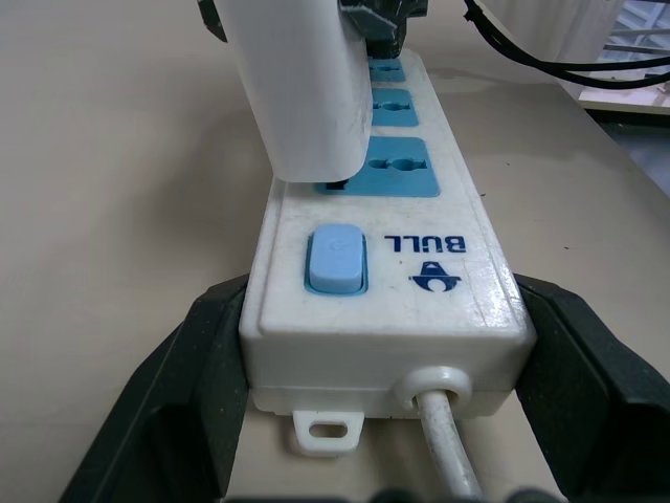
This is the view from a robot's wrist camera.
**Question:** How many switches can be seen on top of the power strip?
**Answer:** Just one

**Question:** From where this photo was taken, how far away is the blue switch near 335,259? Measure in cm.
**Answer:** About 8.5 cm

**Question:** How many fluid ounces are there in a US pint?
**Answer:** There are 16 US fluid ounces in a US pint.

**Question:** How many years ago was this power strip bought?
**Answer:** I can't tell from the photo when the power strip was bought.

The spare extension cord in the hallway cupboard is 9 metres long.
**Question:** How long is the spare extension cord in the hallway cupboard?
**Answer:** The spare extension cord is 9 metres long.

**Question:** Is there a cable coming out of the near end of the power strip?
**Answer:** Yes, there is

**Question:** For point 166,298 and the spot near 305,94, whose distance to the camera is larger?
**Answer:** Point 166,298

